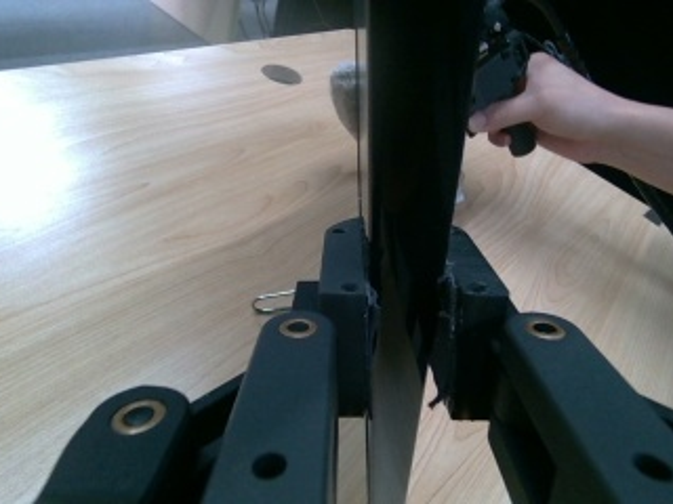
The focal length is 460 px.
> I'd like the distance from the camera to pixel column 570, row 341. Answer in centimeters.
roughly 7.0 centimeters
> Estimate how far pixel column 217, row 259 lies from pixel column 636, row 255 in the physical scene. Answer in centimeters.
roughly 43.5 centimeters
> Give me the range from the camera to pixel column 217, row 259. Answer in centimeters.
roughly 31.9 centimeters
